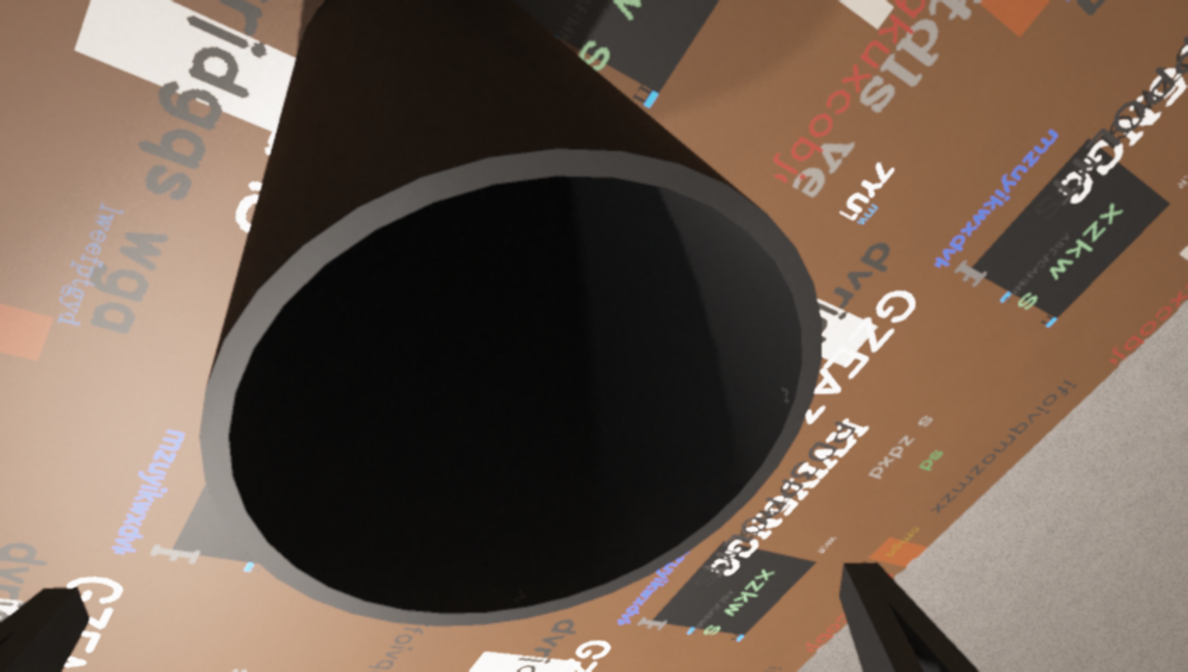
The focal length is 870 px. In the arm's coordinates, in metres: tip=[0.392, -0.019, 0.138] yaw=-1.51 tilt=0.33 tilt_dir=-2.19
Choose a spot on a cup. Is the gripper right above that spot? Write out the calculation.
Cup: pixel (492, 328)
Where the gripper would land: (368, 112)
Offset right in the image ~ 0.016 m
Offset up in the image ~ -0.029 m
Image right, in the arm's axes = (cos(yaw), sin(yaw)) = (cos(-1.51), sin(-1.51)) = (0.061, -0.998)
Image up, in the arm's axes = (-sin(yaw), cos(yaw)) = (0.998, 0.061)
Move = offset right * image right + offset up * image up = 0.016 * (0.061, -0.998) + (-0.029) * (0.998, 0.061) = (-0.028, -0.018) m
Goal = tip + move = (0.392, -0.019) + (-0.028, -0.018) = (0.364, -0.037) m
Length of the move = sqrt((-0.028)**2 + (-0.018)**2) = 0.033 m
Lined up (within 0.02 m)? 0.033 >= 0.02, so no
